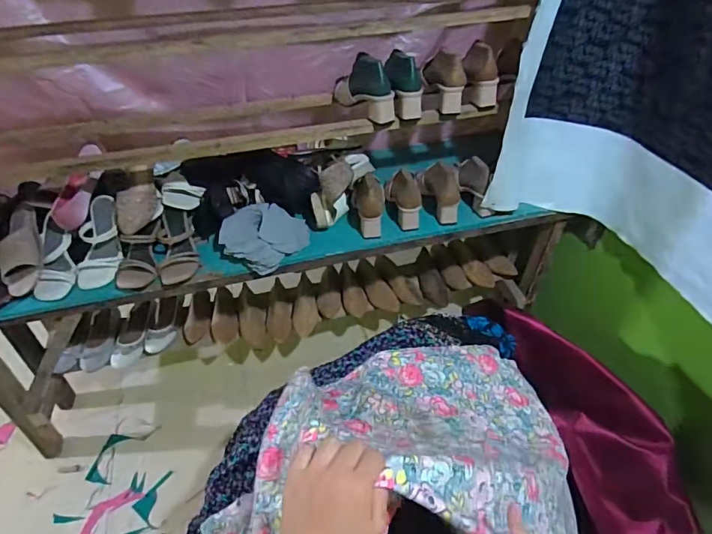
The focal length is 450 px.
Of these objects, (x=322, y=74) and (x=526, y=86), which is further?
(x=322, y=74)

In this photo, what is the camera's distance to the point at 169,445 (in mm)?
1374

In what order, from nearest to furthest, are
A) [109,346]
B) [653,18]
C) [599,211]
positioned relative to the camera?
1. [653,18]
2. [599,211]
3. [109,346]

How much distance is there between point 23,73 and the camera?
104.4cm

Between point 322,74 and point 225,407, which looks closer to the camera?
point 322,74

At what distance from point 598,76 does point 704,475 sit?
98.8 centimetres

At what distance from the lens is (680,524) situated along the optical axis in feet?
3.513

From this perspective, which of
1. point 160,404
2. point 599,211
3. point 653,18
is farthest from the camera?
point 160,404

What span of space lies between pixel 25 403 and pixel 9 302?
0.396m

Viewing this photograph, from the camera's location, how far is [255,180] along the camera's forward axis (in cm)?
116.8

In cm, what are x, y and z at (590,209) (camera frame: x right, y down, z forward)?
(62.8, -15.3, 120.6)

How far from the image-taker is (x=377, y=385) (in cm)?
74.6

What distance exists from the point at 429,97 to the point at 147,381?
1.340 meters

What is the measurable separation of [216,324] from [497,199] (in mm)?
912

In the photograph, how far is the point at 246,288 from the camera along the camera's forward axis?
1495mm

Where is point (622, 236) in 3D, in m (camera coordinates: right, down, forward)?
(0.677, -0.077, 1.146)

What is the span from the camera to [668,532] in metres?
1.071

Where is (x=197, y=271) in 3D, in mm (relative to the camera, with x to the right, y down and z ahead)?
(-371, 10, 1057)

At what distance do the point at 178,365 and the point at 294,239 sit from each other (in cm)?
75.9

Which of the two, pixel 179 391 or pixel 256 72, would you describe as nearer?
pixel 256 72

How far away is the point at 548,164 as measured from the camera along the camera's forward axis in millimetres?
1259

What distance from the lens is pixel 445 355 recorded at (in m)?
0.851

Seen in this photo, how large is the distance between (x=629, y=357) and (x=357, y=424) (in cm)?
93.7
